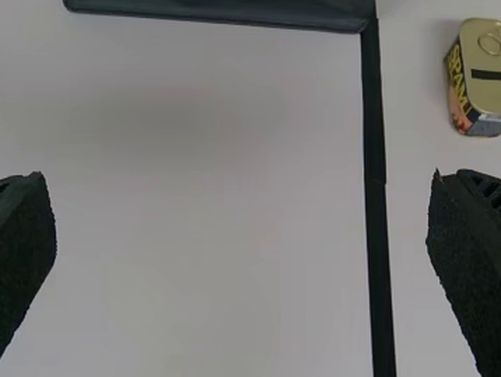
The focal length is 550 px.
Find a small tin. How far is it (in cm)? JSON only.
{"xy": [490, 96], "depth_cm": 46.3}
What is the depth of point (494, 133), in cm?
49.0
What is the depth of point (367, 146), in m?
0.487
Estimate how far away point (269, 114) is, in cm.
49.3
